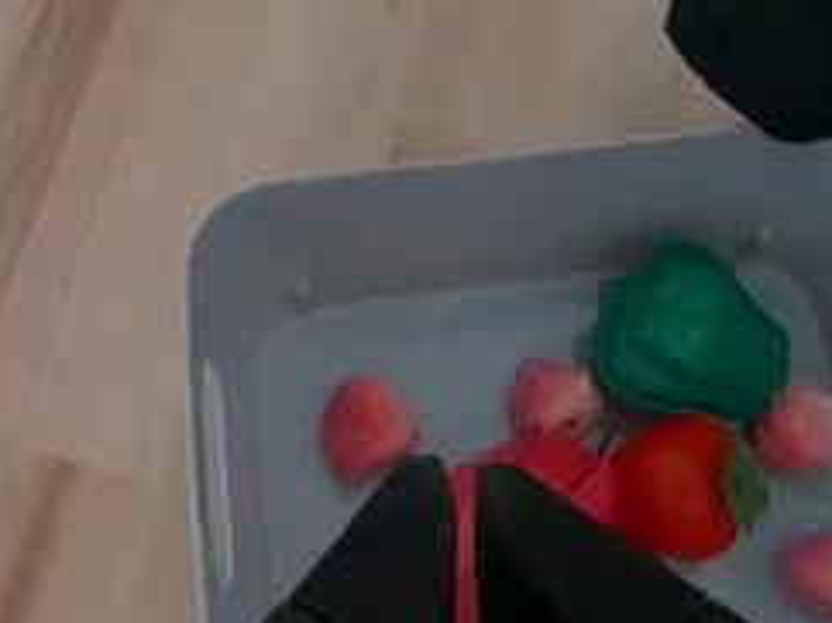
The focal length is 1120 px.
Operator: How wide does the green pepper @ 689,345 measure, in m? Tell me briefly.
Robot: Around 0.055 m across.
Operator: So how far away from us is the green pepper @ 689,345 in this picture, in m? Tell me briefly.
Robot: The depth is 0.308 m.
